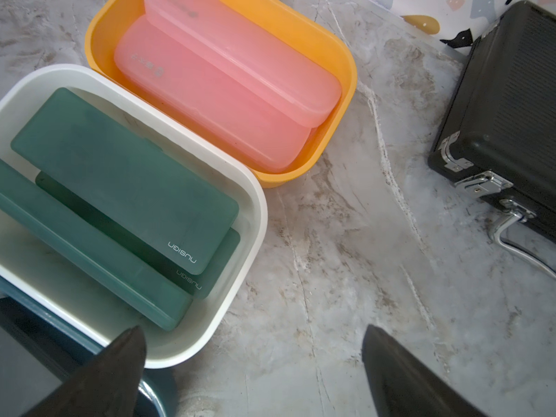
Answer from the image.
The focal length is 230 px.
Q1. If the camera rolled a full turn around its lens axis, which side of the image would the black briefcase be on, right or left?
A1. right

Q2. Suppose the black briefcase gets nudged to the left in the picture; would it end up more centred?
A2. yes

